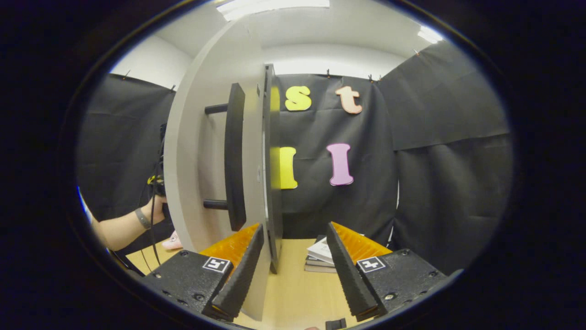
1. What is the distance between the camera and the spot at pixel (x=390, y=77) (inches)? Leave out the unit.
27.5
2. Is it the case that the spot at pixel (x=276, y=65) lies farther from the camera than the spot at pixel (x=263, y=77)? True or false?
True.
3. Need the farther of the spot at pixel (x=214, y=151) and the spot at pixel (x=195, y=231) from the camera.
spot at pixel (x=214, y=151)
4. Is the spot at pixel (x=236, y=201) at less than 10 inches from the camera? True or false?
True.
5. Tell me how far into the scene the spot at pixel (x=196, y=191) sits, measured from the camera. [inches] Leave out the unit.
4.0
